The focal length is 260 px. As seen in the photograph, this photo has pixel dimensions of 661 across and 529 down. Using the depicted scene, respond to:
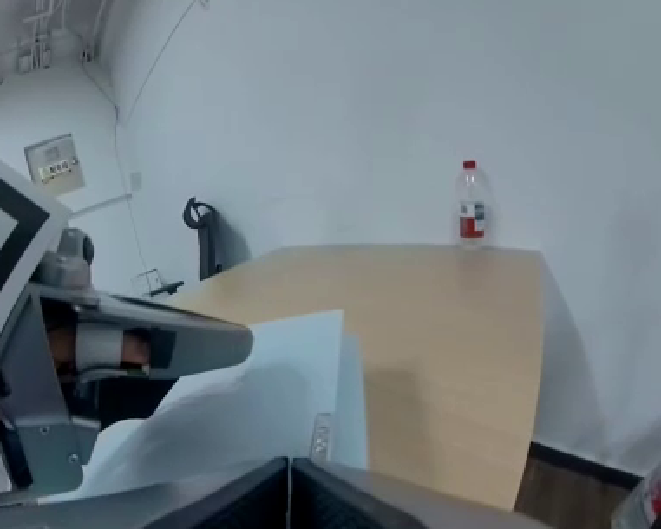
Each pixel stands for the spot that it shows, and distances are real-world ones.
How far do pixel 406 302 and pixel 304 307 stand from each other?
20.2 centimetres

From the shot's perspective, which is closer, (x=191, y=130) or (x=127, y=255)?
(x=191, y=130)

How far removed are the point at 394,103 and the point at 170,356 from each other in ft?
2.87

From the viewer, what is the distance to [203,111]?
127.6 cm

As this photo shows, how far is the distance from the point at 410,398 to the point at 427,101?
770 mm

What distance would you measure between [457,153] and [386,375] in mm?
661

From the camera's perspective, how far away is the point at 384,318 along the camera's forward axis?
1.415 ft

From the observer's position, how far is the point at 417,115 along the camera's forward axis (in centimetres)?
73.1

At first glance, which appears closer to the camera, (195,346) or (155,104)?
(195,346)

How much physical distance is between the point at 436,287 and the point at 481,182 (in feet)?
1.15

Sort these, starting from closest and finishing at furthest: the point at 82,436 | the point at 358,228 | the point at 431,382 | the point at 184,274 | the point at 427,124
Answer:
the point at 82,436 < the point at 431,382 < the point at 427,124 < the point at 358,228 < the point at 184,274

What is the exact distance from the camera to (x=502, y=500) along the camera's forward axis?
127 millimetres

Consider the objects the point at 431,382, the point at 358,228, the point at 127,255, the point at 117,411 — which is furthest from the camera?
the point at 127,255

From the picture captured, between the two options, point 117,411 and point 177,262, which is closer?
point 117,411

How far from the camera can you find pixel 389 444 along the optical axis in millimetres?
197

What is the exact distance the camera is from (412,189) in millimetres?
814

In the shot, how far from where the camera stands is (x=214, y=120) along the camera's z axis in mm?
1254

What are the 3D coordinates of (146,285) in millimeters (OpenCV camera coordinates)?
(-1903, 139, 2340)

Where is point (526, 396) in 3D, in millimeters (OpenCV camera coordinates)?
(207, 121, 218)

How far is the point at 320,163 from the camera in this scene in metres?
0.98

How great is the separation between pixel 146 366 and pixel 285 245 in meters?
1.16

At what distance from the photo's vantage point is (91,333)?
0.09 meters

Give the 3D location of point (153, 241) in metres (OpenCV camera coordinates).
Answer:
(-1.723, -0.297, 2.281)
